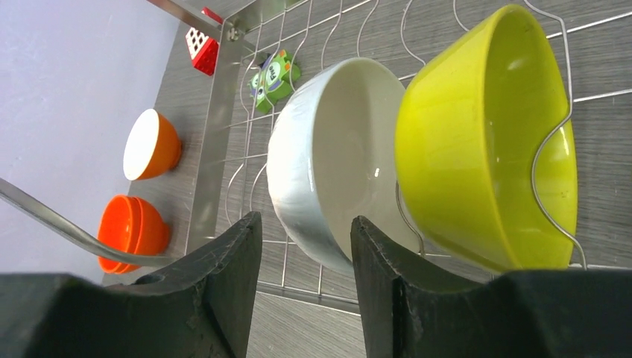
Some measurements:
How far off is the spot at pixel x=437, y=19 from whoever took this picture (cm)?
The z-distance from the camera to the spot at pixel x=437, y=19 is 28cm.

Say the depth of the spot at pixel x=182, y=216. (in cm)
The spot at pixel x=182, y=216 appears at a camera distance of 48cm.

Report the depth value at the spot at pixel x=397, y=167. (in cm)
The z-distance from the camera to the spot at pixel x=397, y=167 is 13cm.

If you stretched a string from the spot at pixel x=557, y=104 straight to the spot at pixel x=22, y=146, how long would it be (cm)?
Measured point to point, the spot at pixel x=557, y=104 and the spot at pixel x=22, y=146 are 76cm apart.

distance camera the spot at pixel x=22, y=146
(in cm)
Along the camera's viewing axis, the spot at pixel x=22, y=146 is 57cm out.

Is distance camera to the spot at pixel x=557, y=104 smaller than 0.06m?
no

